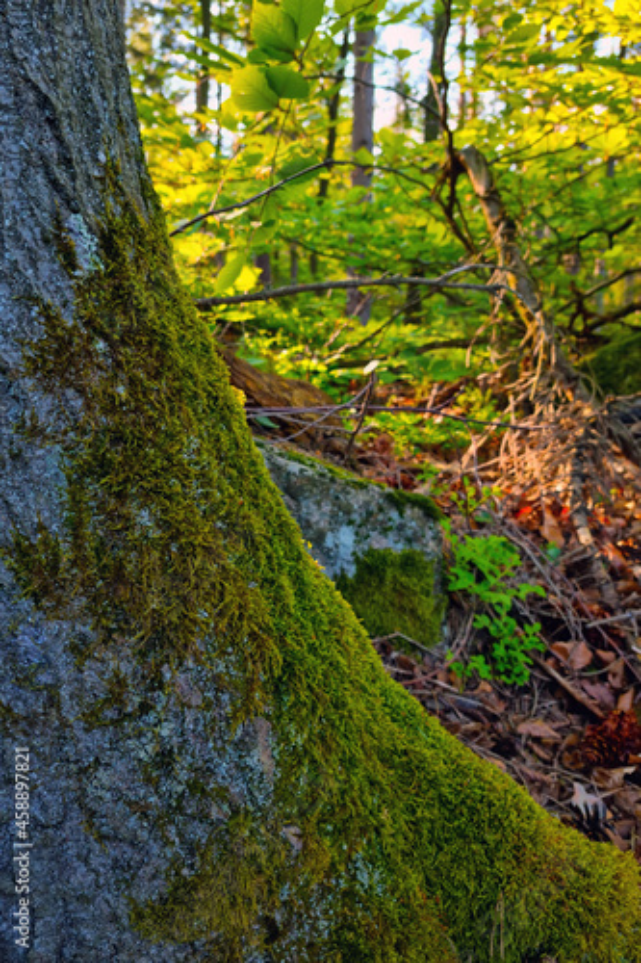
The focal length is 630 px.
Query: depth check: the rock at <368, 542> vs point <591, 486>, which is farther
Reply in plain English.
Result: Between point <591, 486> and the rock at <368, 542>, the one that lies farther from the camera is point <591, 486>.
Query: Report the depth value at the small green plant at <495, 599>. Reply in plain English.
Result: The z-distance from the camera to the small green plant at <495, 599> is 111.2 centimetres.
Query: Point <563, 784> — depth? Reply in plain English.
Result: The camera depth at point <563, 784> is 97.1 centimetres.
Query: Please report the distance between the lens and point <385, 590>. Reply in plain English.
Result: The distance from the camera to point <385, 590> comes out to 111.0 centimetres.
